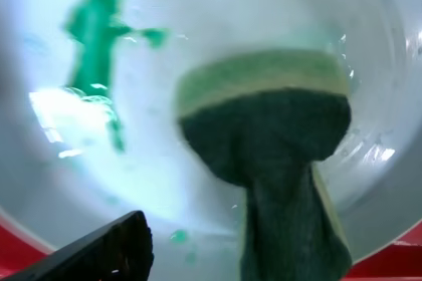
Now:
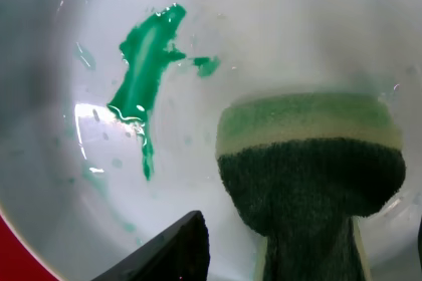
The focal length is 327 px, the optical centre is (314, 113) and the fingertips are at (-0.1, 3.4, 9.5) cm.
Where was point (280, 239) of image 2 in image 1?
[254, 187]
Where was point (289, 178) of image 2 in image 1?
[245, 130]
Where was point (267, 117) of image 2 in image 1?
[219, 78]
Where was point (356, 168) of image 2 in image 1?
[305, 115]
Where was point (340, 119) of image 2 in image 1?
[285, 72]
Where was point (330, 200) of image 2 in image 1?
[286, 147]
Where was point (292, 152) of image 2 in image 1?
[243, 105]
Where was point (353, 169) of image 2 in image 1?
[303, 116]
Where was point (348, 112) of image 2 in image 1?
[293, 65]
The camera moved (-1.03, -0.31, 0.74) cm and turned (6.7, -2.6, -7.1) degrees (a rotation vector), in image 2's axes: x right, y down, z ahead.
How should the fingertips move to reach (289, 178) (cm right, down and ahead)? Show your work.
Match in image 1: (245, 130)
Lens distortion: small
Corrected for the turn = (245, 130) rotated by (-6.7, 2.6, 7.1) degrees = (256, 161)
Shift in x = 256 - 289 = -33 px
Pixels from centre = 256 - 314 = -58 px
Depth = (focal length * move right - pixels from centre * move ahead) / shift = (327 * (-1.03) - (-58) * 0.74) / (-33) = (-336.81 - (-42.92)) / (-33) = -293.89 / (-33) = 8.9 cm
Right of the camera = (x - centre x) * depth / focal length = (289 - 314) * 8.9 / 327 = -0.7 cm
Down from the camera = (y - centre y) * depth / focal length = (178 - 113) * 8.9 / 327 = 1.8 cm
From the fingertips = (right, down, depth) - fingertips = (-0.7, 1.8, 8.9) - (-0.1, 3.4, 9.5) = (-0.6, -1.6, -0.6) cm
Is that point where the fingertips would close? maybe
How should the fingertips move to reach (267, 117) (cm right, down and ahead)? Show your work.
Match in image 1: (219, 78)
Lens distortion: small
Corrected for the turn = (219, 78) rotated by (-6.7, 2.6, 7.1) degrees = (238, 106)
Shift in x = 238 - 267 = -29 px
Pixels from centre = 238 - 314 = -76 px
Depth = (focal length * move right - pixels from centre * move ahead) / shift = (327 * (-1.03) - (-76) * 0.74) / (-29) = (-336.81 - (-56.24)) / (-29) = -280.57 / (-29) = 9.7 cm
Right of the camera = (x - centre x) * depth / focal length = (267 - 314) * 9.7 / 327 = -1.4 cm
Down from the camera = (y - centre y) * depth / focal length = (117 - 113) * 9.7 / 327 = 0.1 cm
From the fingertips = (right, down, depth) - fingertips = (-1.4, 0.1, 9.7) - (-0.1, 3.4, 9.5) = (-1.3, -3.3, 0.2) cm
Is that point where the fingertips would close? no
